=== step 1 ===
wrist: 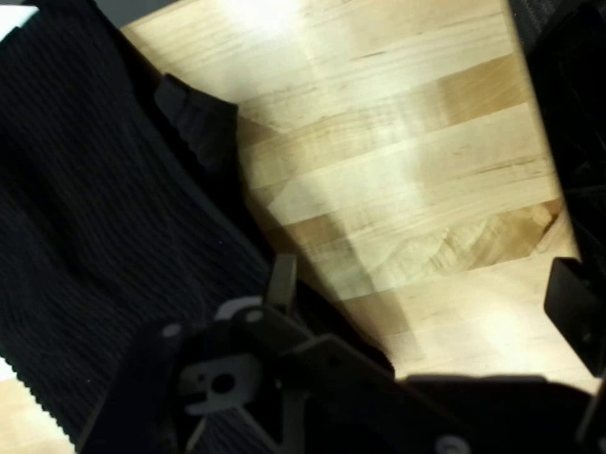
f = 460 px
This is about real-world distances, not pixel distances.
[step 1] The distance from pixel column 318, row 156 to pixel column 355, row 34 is seven centimetres.
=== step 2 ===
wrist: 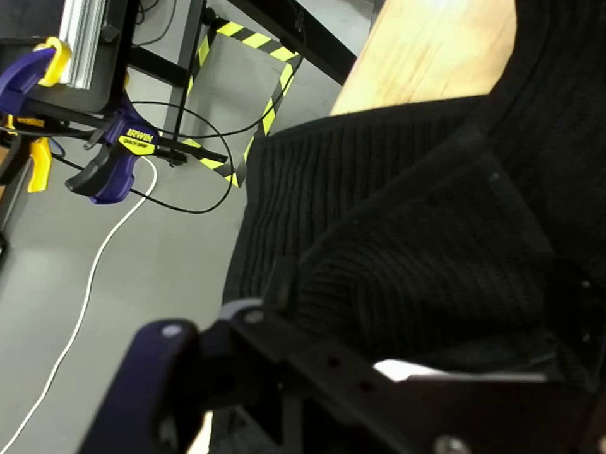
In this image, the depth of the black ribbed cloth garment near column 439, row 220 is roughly eighteen centimetres.
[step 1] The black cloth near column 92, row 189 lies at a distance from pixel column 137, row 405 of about twenty-four centimetres.
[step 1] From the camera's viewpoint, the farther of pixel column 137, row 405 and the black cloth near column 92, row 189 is the black cloth near column 92, row 189.
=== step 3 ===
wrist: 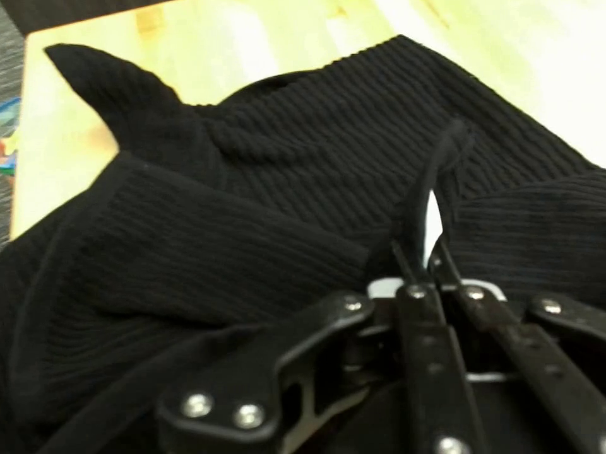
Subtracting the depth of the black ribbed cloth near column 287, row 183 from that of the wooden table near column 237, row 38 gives twelve centimetres.
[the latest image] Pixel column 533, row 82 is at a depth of thirty-four centimetres.
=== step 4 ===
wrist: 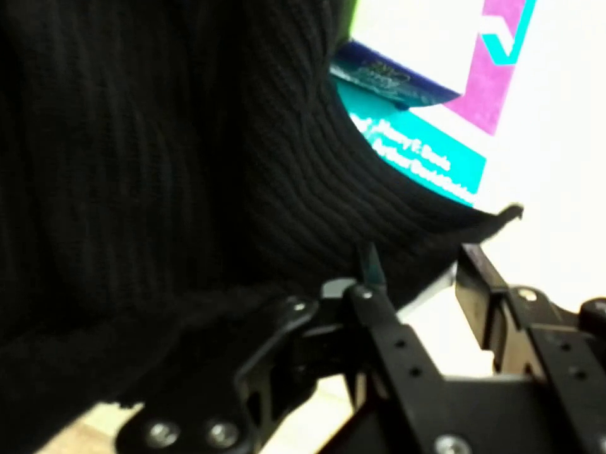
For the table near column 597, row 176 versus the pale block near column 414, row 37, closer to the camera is the pale block.
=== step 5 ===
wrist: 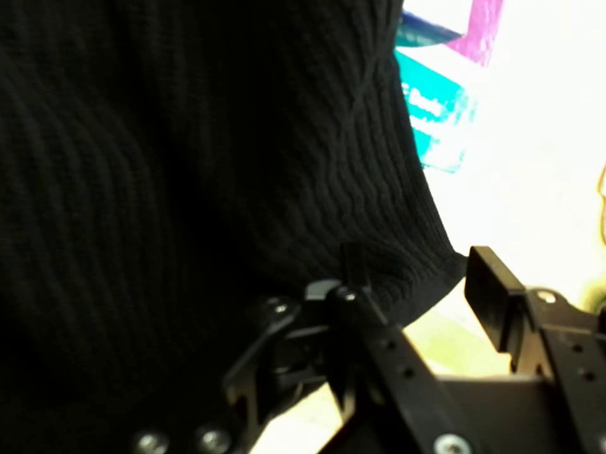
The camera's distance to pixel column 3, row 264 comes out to twelve centimetres.
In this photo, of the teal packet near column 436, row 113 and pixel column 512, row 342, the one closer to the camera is pixel column 512, row 342.
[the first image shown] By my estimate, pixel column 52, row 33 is thirty-one centimetres from the camera.
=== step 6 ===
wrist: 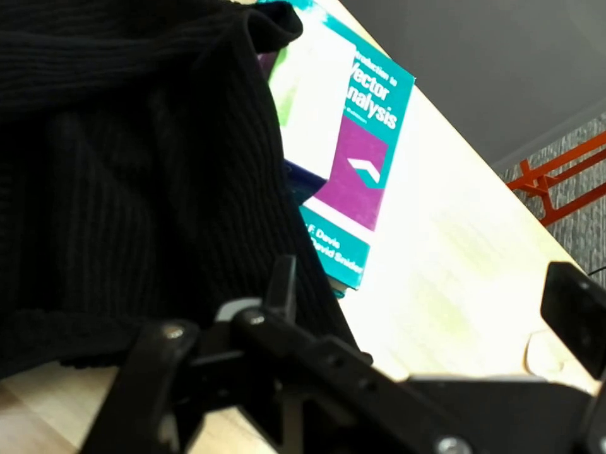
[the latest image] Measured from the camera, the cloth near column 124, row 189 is twenty-six centimetres away.
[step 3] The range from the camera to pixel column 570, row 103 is thirty-two centimetres.
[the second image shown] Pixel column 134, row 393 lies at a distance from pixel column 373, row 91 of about nineteen centimetres.
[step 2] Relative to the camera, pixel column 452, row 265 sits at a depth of eighteen centimetres.
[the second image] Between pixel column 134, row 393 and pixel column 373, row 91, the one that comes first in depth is pixel column 134, row 393.
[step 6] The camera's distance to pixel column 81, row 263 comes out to twenty-three centimetres.
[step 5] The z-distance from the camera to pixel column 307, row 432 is twenty-two centimetres.
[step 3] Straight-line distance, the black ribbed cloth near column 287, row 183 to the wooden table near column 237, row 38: nineteen centimetres.
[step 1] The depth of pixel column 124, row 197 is twenty-nine centimetres.
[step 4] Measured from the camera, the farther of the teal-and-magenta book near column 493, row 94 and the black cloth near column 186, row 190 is the teal-and-magenta book.
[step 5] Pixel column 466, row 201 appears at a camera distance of twenty-five centimetres.
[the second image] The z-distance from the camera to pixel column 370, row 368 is nine centimetres.
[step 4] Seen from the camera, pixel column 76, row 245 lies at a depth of fifteen centimetres.
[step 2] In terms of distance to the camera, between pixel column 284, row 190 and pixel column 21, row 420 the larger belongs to pixel column 21, row 420.
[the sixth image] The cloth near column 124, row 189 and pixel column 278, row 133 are nine centimetres apart.
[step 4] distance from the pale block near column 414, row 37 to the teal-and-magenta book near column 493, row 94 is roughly nine centimetres
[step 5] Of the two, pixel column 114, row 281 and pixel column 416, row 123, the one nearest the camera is pixel column 114, row 281.
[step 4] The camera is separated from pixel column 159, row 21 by sixteen centimetres.
